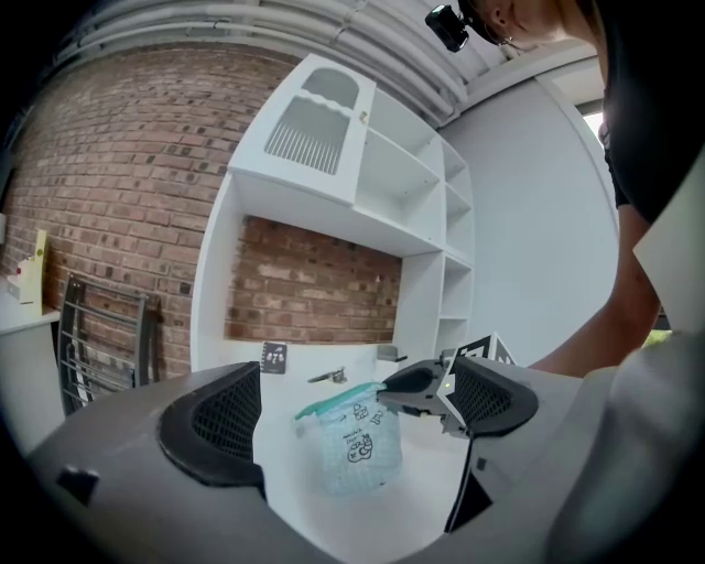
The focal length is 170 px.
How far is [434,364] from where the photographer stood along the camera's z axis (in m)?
0.24

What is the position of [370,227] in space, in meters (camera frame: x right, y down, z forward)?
(0.043, -0.166, 0.509)

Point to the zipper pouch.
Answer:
(355,446)

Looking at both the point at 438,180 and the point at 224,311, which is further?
the point at 438,180

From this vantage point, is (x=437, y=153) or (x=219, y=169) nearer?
(x=219, y=169)

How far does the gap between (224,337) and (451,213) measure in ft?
4.05

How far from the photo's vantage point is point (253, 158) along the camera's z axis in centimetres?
27.8

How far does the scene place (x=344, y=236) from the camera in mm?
624

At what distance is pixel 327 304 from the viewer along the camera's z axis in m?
0.70

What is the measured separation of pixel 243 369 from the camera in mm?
90

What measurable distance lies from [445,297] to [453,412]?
778mm

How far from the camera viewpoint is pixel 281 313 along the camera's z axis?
60.7 centimetres

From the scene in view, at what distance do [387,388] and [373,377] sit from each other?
35.0 centimetres

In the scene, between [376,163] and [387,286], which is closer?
[376,163]

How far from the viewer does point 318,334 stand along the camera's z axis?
679mm

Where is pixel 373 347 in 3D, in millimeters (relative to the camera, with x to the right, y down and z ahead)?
(76, 297, 705)

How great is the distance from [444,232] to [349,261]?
420mm

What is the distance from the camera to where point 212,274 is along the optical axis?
30.1 centimetres
